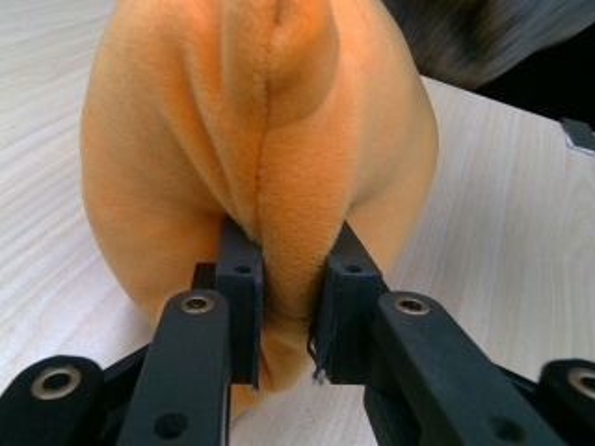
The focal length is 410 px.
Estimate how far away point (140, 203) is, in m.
0.095
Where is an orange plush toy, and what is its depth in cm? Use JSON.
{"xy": [257, 119], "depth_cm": 7.2}
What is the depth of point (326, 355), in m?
0.081
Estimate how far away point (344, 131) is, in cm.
7.4
